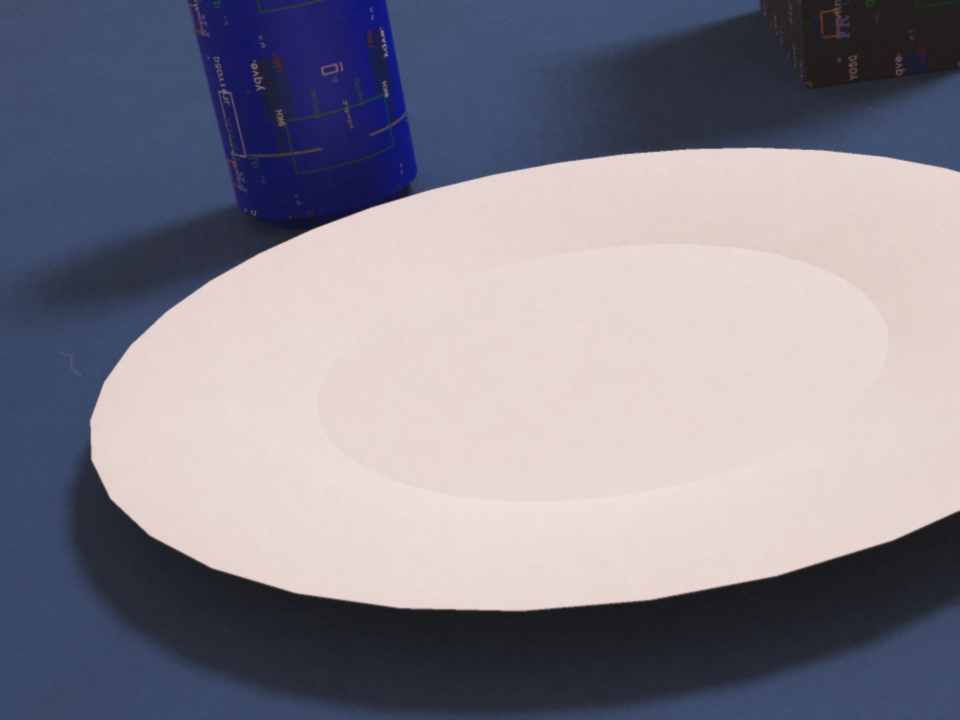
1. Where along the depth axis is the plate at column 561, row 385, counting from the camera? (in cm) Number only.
30.3
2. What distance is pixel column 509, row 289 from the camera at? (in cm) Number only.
35.8
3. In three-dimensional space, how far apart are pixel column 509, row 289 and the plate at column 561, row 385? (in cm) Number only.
6.1
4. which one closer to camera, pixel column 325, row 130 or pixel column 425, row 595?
pixel column 425, row 595
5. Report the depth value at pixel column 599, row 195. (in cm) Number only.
39.2
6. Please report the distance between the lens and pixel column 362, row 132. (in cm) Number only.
42.8
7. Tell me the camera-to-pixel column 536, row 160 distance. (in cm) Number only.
47.0
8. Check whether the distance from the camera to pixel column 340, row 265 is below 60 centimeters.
Yes.
